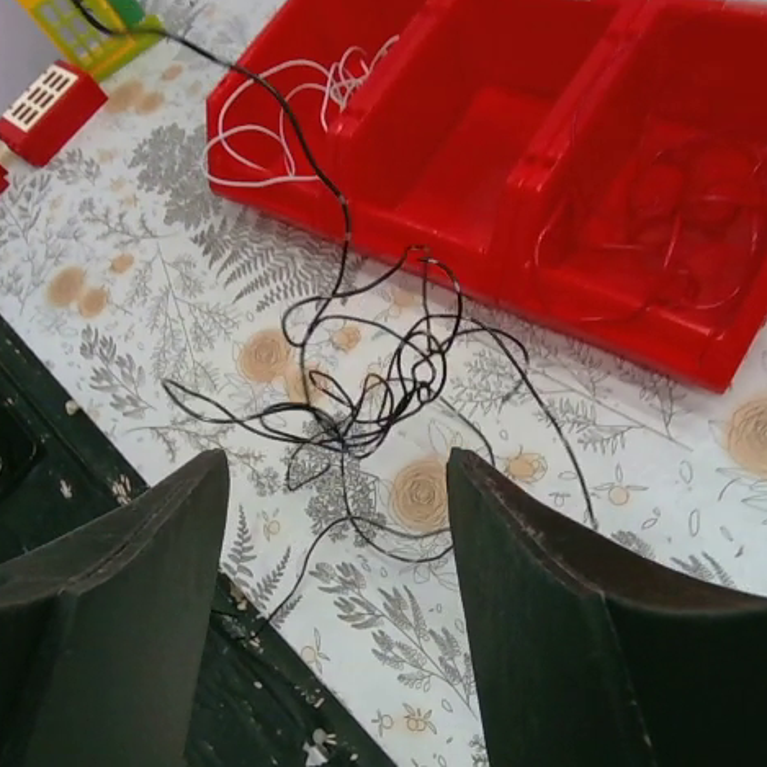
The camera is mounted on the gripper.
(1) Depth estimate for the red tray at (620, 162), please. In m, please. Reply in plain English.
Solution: The red tray is at a depth of 0.383m.
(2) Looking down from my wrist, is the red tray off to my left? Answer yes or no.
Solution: No
